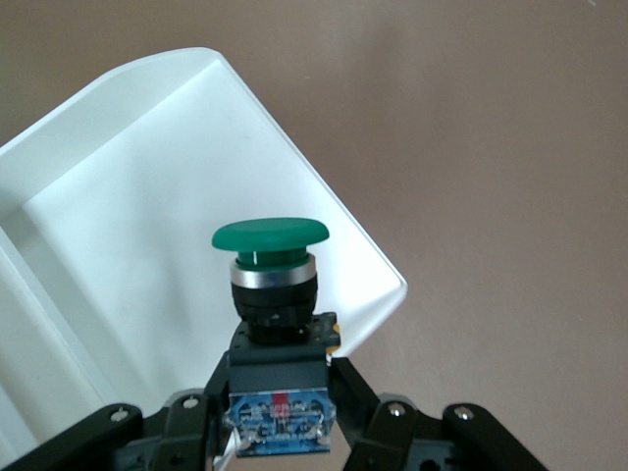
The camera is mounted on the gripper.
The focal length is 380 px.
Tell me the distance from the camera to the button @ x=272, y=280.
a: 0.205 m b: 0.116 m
b
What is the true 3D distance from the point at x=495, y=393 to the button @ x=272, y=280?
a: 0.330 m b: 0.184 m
a
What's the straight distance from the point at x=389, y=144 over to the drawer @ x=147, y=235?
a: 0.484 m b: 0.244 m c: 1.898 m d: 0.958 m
b
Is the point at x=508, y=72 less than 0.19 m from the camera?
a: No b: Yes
a
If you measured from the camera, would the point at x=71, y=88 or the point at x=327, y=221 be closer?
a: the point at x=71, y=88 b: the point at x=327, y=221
b
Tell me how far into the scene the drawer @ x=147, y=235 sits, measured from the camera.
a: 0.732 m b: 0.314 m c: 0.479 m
b
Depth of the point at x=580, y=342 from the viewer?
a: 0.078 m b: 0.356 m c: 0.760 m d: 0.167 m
b
